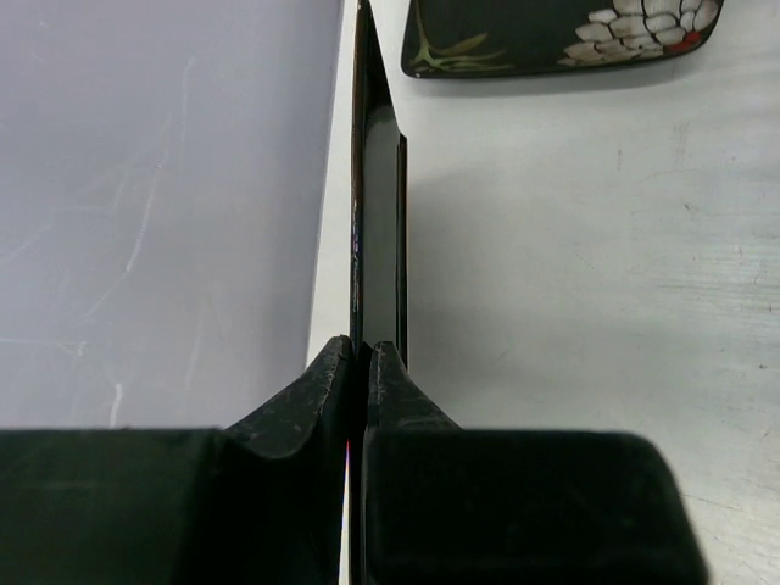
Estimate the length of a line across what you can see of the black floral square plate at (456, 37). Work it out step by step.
Actual span ~ 18.7 cm
Opposite edges: (405, 38), (707, 38)
Span in pixels = 707 - 405 = 302 px
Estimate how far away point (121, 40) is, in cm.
30.3
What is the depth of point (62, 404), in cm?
28.7
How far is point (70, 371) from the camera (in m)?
0.289
